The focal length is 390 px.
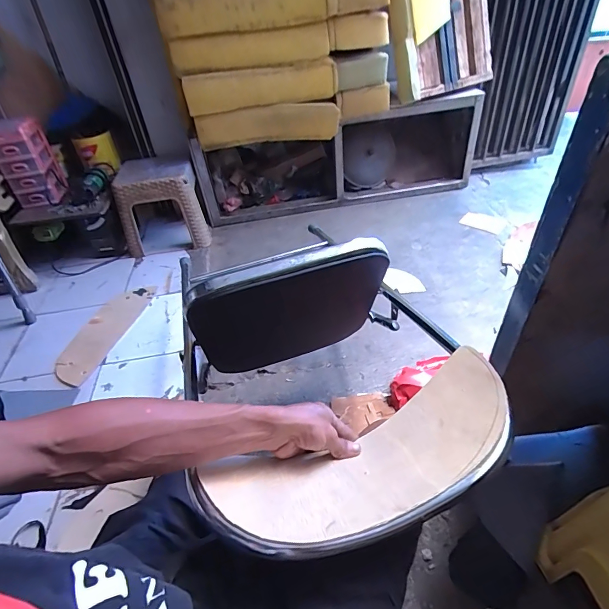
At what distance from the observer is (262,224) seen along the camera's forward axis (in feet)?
5.645

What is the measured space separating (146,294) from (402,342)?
0.866 meters

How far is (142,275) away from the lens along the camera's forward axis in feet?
4.727

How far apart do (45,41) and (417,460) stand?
63.82 inches

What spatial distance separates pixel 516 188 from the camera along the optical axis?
6.007ft

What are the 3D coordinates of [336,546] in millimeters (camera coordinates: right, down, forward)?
(32, 240, 383)

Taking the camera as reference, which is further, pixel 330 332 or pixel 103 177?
pixel 103 177

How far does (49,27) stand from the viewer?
1.235 meters

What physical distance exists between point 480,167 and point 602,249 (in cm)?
185.1

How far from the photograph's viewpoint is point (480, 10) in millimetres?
1530

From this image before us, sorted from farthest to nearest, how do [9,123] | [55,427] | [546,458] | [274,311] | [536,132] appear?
[536,132] → [9,123] → [546,458] → [274,311] → [55,427]

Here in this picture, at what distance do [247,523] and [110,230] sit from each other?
52.95 inches

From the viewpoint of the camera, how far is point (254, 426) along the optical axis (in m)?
0.447

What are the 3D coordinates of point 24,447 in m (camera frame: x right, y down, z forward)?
(-0.237, 0.121, 0.326)

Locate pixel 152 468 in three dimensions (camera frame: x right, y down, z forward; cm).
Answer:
(-15.6, 16.8, 39.6)

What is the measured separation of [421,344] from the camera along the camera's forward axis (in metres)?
1.075

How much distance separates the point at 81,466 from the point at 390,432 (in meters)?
0.368

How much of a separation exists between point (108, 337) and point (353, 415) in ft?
2.521

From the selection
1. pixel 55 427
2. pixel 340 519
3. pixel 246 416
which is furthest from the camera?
pixel 246 416

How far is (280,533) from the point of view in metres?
0.385

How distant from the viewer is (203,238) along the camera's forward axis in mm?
1537

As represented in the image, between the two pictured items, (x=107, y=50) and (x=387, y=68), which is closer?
(x=107, y=50)
